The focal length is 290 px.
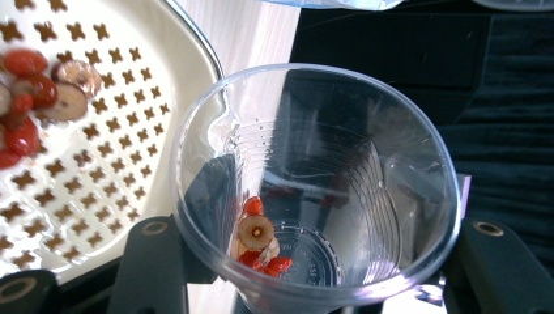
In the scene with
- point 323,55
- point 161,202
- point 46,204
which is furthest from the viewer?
point 323,55

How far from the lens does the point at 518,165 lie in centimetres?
172.2

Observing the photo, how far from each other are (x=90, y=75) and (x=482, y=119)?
215.3 cm

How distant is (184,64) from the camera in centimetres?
15.7

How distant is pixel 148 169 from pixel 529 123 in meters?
2.211

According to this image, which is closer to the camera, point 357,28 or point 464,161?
point 357,28

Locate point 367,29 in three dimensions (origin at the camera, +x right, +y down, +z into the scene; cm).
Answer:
(49.2, -68.6, 152.4)

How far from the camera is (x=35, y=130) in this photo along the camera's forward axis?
4.17 inches

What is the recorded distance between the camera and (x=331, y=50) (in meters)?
1.649

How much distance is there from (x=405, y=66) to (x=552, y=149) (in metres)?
1.051

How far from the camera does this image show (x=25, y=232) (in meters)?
0.112

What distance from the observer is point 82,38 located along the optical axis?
0.391ft

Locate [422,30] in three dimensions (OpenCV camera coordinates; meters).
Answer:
(0.731, -0.630, 1.411)

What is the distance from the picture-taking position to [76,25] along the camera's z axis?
11.6 centimetres

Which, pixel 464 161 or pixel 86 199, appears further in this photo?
pixel 464 161

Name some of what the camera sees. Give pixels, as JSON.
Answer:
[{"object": "clear plastic cup", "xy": [314, 190]}, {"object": "pale round slice", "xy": [258, 232]}]

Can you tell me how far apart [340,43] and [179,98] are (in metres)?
1.624

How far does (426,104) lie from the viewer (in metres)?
1.575
